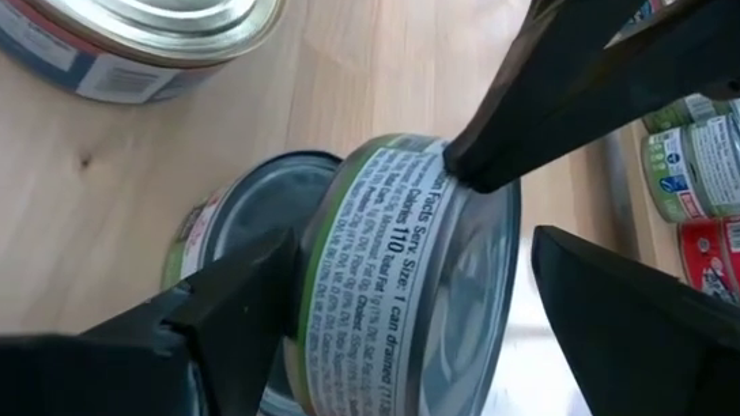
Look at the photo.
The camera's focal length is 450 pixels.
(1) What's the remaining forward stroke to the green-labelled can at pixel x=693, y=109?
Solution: ~29.5 cm
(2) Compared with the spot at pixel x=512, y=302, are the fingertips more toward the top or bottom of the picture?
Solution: top
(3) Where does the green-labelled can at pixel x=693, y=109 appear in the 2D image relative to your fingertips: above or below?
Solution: above
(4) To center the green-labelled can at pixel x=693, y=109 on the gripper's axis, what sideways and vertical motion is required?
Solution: right by 28.4 cm, down by 2.7 cm
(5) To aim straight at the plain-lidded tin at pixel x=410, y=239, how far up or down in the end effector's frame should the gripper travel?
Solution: up by 1.4 cm
